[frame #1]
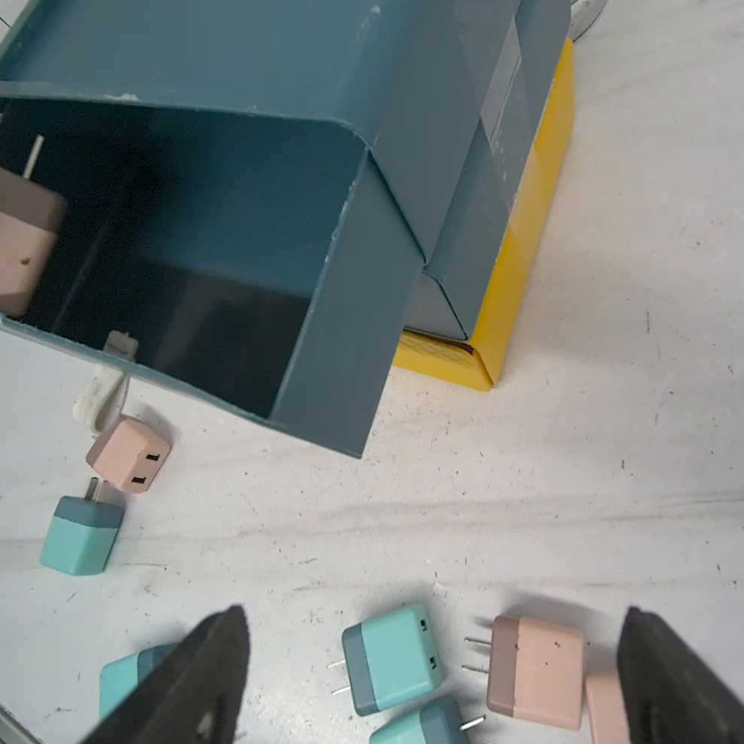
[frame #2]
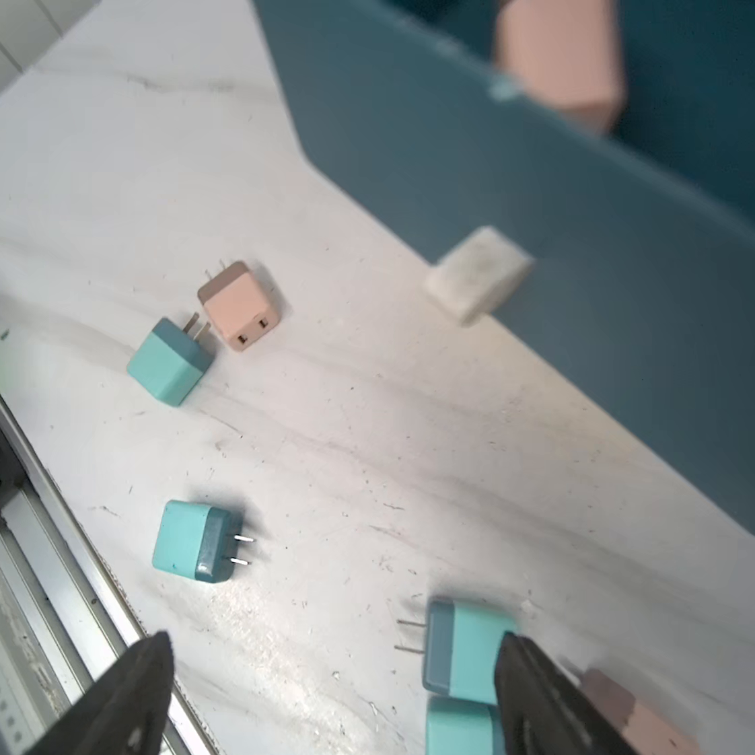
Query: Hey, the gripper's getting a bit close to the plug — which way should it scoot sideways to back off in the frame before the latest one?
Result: Left
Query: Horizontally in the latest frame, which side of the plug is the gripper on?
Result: Right
